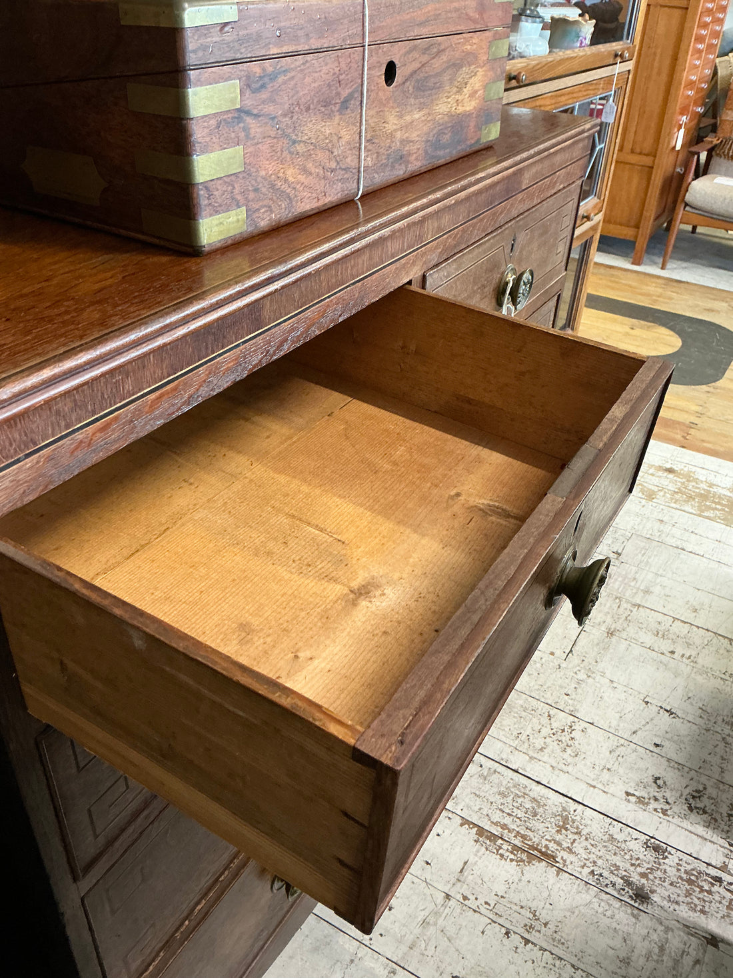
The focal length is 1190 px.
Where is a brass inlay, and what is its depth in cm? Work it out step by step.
Position in the image: (184, 99)
Opposite edges: (127, 101), (238, 98)
Apparent size = sqrt((238 - 127)^2 + (101 - 98)^2) = 111 px
Physical size: about 7.1 cm
Depth = focal length * physical size / apparent size = 1190 * 7.1 / 111 = 76.1 cm
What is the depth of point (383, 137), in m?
0.959
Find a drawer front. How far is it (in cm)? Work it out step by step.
Position in the image: (490, 655)
Opposite edges: (364, 925), (654, 385)
Apparent size = sqrt((654 - 364)^2 + (925 - 385)^2) = 613 px
Physical size: about 35.4 cm
Depth = focal length * physical size / apparent size = 1190 * 35.4 / 613 = 68.7 cm
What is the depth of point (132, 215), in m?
0.822
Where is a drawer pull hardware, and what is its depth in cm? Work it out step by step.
Position in the image: (580, 585)
Opposite edges: (573, 616), (602, 557)
Apparent size = sqrt((602 - 573)^2 + (616 - 557)^2) = 66 px
Physical size: about 4.4 cm
Depth = focal length * physical size / apparent size = 1190 * 4.4 / 66 = 79.3 cm
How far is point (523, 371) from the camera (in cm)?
98.0
